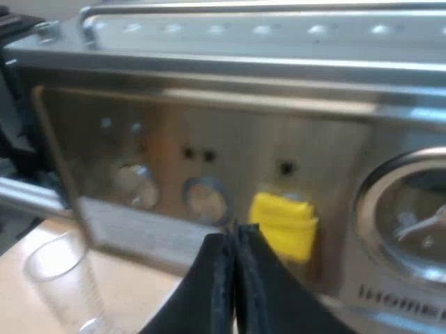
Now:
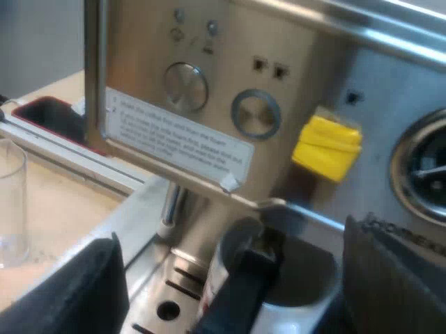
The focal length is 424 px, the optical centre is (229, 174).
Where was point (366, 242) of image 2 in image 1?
on the gripper
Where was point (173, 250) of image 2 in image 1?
hidden
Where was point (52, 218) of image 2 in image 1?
[130, 293]
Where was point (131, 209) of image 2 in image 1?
hidden
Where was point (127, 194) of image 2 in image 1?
hidden
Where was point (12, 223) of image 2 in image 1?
[89, 309]
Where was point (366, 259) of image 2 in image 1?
on the gripper
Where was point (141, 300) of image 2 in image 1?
out of view
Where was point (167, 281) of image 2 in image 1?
out of view
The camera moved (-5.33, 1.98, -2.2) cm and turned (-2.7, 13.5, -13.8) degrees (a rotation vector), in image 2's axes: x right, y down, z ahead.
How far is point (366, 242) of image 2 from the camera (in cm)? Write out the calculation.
Same point in image 1: it moves with the camera, so can't triangulate
Estimated depth ≈ 10.0 cm
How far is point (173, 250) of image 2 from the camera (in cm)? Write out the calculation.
Same point in image 1: hidden, so can't triangulate
Estimated depth ≈ 38.5 cm
